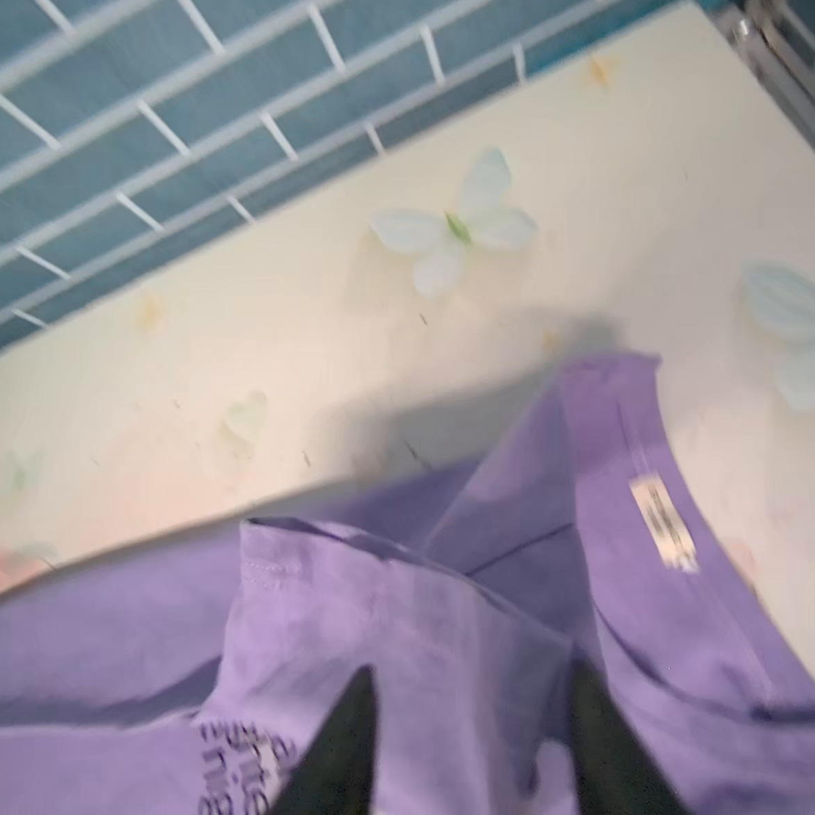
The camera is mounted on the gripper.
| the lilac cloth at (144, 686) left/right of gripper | left |
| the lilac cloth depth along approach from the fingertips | 11.8cm |
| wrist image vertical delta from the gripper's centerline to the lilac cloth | down: 16.6cm |
